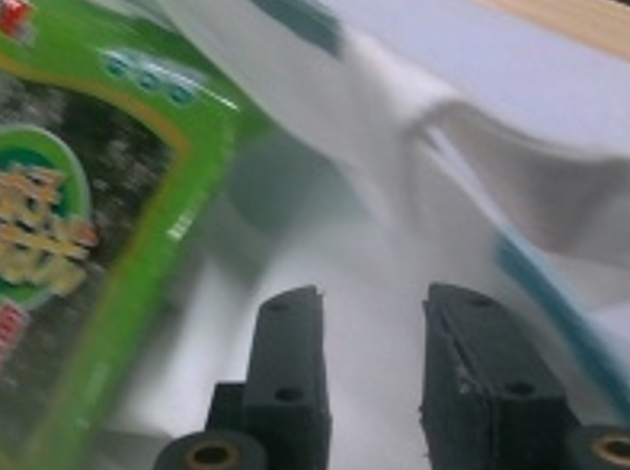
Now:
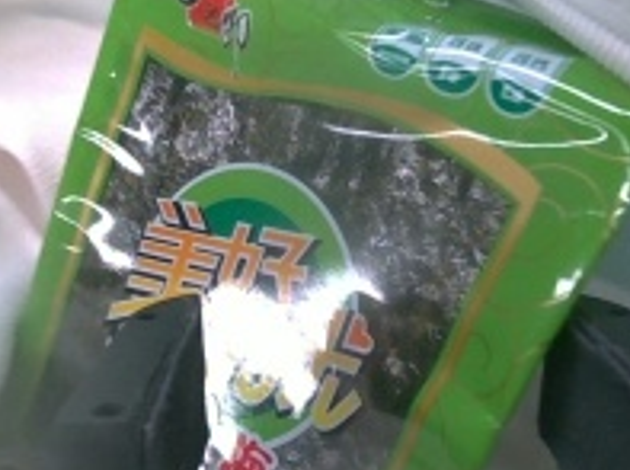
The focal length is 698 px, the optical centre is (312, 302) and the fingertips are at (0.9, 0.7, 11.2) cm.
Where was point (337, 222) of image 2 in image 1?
[80, 164]
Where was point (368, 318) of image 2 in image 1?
[93, 223]
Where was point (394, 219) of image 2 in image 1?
[113, 161]
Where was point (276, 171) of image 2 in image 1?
[44, 130]
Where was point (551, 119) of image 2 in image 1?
[198, 108]
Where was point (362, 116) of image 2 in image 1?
[98, 99]
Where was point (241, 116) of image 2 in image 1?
[24, 94]
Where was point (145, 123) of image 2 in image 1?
out of view
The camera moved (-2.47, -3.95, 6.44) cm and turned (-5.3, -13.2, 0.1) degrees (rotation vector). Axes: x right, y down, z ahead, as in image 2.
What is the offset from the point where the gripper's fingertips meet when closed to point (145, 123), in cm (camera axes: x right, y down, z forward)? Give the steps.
Match in image 1: out of view, so can't triangulate
Depth ~ 13.3 cm
Right of the camera = (x - centre x) * depth / focal length = (145 - 312) * 13.3 / 698 = -3.2 cm
Down from the camera = (y - centre y) * depth / focal length = (123 - 302) * 13.3 / 698 = -3.4 cm
From the fingertips = (right, down, depth) - fingertips = (-3.2, -3.4, 13.3) - (0.9, 0.7, 11.2) = (-4.1, -4.1, 2.1) cm
Between the fingers? no
